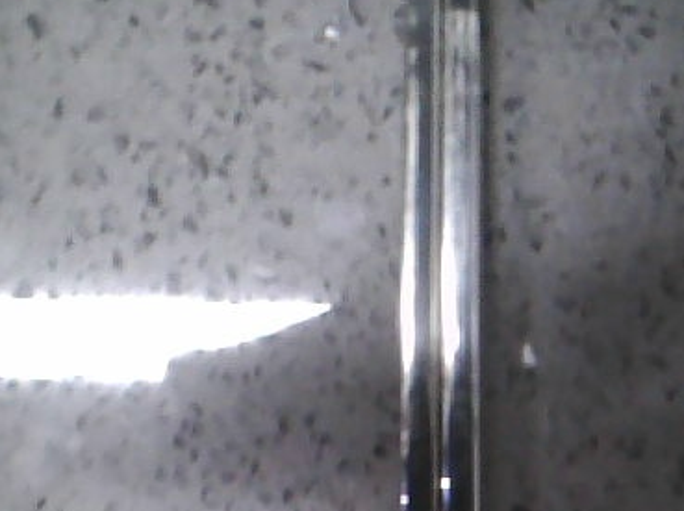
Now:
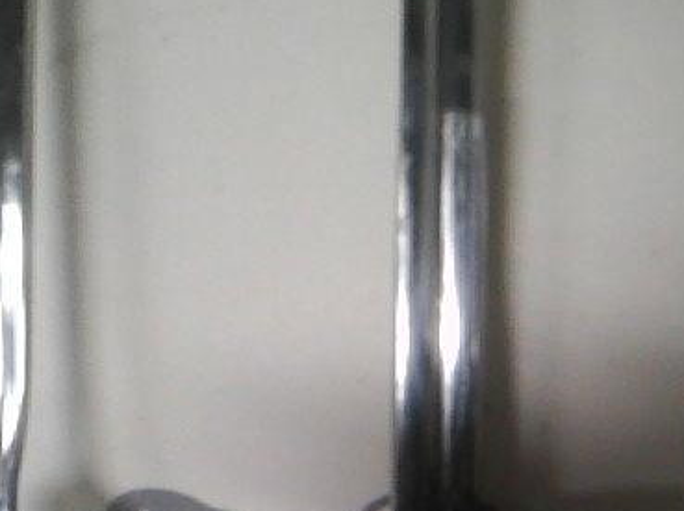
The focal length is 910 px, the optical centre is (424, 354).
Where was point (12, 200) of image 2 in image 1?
out of view
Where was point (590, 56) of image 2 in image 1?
out of view
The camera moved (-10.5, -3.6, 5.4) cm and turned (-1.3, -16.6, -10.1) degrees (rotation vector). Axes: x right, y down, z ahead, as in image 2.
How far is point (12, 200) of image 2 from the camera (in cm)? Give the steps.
Same point in image 1: out of view, so can't triangulate
Estimated depth ~ 14.3 cm
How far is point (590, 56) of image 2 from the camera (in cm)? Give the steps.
Same point in image 1: out of view, so can't triangulate
Estimated depth ~ 10.9 cm
